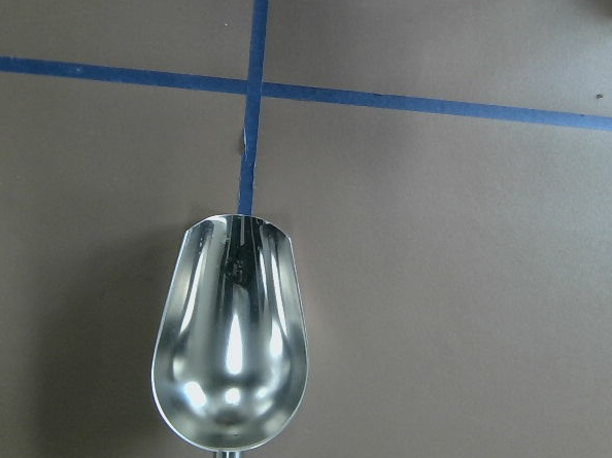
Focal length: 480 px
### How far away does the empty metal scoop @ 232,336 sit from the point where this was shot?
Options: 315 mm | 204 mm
315 mm

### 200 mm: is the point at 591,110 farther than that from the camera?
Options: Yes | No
Yes

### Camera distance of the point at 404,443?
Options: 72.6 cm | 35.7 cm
35.7 cm

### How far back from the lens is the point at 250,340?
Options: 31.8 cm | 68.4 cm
31.8 cm

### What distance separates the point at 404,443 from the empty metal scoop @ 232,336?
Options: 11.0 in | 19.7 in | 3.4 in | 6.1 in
6.1 in

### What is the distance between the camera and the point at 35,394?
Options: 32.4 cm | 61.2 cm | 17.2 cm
32.4 cm

